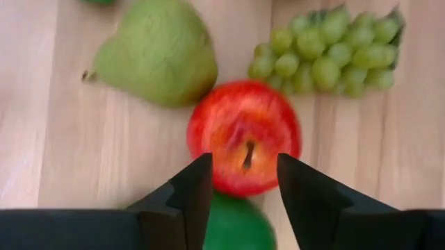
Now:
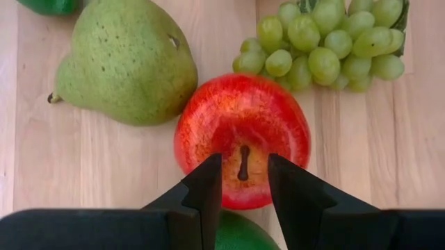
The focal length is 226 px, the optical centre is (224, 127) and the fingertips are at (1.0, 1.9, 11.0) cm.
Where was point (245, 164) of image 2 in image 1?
[250, 156]
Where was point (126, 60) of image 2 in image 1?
[165, 47]
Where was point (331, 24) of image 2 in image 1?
[335, 37]
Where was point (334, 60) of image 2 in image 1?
[335, 68]
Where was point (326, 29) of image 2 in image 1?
[330, 41]
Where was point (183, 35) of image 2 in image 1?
[209, 32]
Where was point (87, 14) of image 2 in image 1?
[137, 5]
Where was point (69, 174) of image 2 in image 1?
[92, 143]
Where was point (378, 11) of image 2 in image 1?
[377, 29]
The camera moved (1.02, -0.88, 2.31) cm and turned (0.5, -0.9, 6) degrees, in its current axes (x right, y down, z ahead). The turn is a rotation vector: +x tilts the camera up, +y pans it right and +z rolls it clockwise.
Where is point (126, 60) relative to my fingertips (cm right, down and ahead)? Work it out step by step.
Match in image 1: (165, 47)
Lens distortion: small
With the camera's turn undone = (165, 47) rotated by (-0.5, 0.9, -6) degrees = (161, 56)
Shift in x = 161 - 126 = 35 px
Pixels from centre = 161 - 224 = -63 px
Depth = (focal length * move right - pixels from centre * move ahead) / shift = (226 * 1.02 - (-63) * 2.31) / 35 = (230.52 - (-145.53)) / 35 = 376.05 / 35 = 10.7 cm
Right of the camera = (x - centre x) * depth / focal length = (126 - 224) * 10.7 / 226 = -4.6 cm
Down from the camera = (y - centre y) * depth / focal length = (60 - 127) * 10.7 / 226 = -3.2 cm
From the fingertips = (right, down, depth) - fingertips = (-4.6, -3.2, 10.7) - (1.0, 1.9, 11.0) = (-5.6, -5.1, -0.3) cm
Between the fingers? no
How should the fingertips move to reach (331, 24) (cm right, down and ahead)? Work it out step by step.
Match in image 1: (335, 37)
Lens distortion: small
With the camera's turn undone = (335, 37) rotated by (-0.5, 0.9, -6) degrees = (329, 27)
Shift in y = 27 - 24 = 3 px, too small to triangulate
Estimated depth ~ 14.1 cm
Right of the camera = (x - centre x) * depth / focal length = (331 - 224) * 14.1 / 226 = 6.7 cm
Down from the camera = (y - centre y) * depth / focal length = (24 - 127) * 14.1 / 226 = -6.4 cm
From the fingertips = (right, down, depth) - fingertips = (6.7, -6.4, 14.1) - (1.0, 1.9, 11.0) = (5.7, -8.3, 3.1) cm
Between the fingers? no
